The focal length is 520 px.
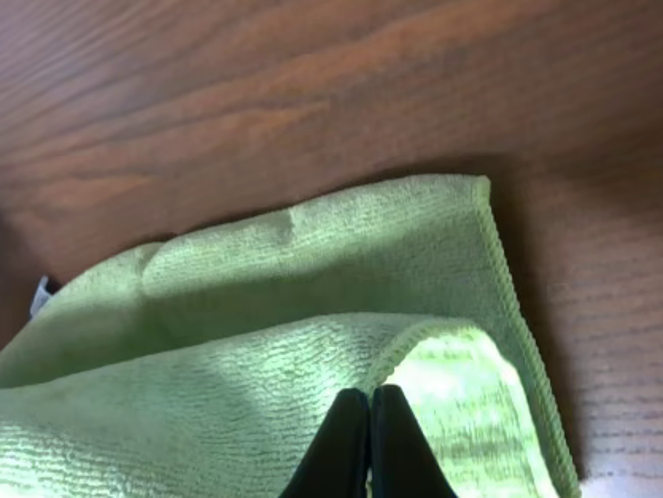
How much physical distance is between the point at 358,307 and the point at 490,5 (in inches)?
4.43

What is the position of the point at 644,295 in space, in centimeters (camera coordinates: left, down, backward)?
(-9.3, 1.4, -14.6)

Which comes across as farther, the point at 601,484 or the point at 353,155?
the point at 353,155

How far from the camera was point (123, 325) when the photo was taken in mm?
248

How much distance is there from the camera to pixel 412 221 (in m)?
0.170

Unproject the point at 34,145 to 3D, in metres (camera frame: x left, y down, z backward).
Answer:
(0.173, -0.061, -0.310)

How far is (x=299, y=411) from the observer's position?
0.461ft

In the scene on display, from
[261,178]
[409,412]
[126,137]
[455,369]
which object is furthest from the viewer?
[126,137]

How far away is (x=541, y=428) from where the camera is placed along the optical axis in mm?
155

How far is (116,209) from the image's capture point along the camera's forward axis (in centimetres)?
27.2

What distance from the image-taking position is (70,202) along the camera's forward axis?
293mm

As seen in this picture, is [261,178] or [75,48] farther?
[75,48]

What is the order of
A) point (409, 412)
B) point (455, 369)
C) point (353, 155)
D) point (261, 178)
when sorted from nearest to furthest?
point (409, 412) → point (455, 369) → point (353, 155) → point (261, 178)

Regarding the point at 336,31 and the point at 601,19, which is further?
the point at 336,31

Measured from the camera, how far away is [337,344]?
5.30 inches

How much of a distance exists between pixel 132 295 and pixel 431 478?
8.07 inches

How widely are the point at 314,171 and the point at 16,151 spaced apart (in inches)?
8.49

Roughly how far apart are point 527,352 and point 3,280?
0.316 metres

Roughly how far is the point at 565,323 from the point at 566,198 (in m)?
0.040

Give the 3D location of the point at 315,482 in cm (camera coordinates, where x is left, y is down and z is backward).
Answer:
(0.2, 2.9, -6.5)

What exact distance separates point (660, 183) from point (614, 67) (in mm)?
37

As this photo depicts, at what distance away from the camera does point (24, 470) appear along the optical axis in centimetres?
17.8

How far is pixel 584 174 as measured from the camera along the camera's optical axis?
0.505ft
